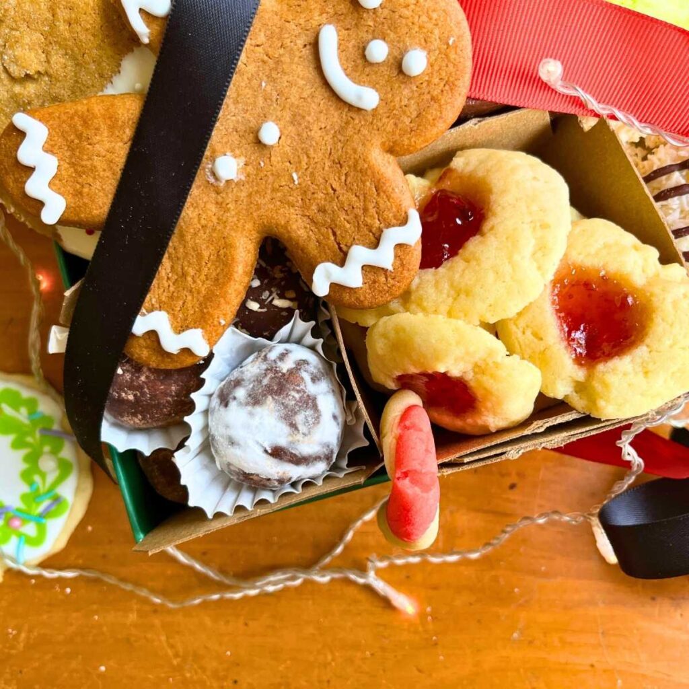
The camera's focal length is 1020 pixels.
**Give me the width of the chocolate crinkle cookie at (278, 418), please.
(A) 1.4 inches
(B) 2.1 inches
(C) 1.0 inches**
(A)

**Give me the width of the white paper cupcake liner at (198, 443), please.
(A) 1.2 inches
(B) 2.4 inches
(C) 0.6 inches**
(B)

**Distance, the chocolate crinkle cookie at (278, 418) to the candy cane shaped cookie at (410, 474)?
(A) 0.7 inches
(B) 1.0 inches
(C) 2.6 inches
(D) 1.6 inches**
(D)

